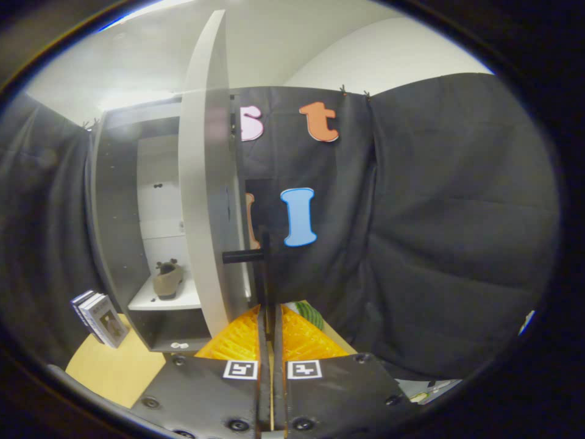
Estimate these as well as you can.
In the actual world, the shoe cabinet at x=113, y=201 is how far from the white shelf at x=156, y=304 (centimeters)?
Answer:
Approx. 13.7 centimetres
how much further back is the spot at pixel x=340, y=140 compared to the shoe cabinet at x=113, y=201
I need it in centimeters.
Answer:
Approx. 22.8 centimetres
Ranking the white shelf at x=156, y=304 and the black cloth wall at x=427, y=244 by distance from the camera, which comes out farther?
Answer:
The black cloth wall
Can you tell how far the spot at pixel x=312, y=194 is from the camera (centimeters)?
Answer:
Approx. 37.6 centimetres
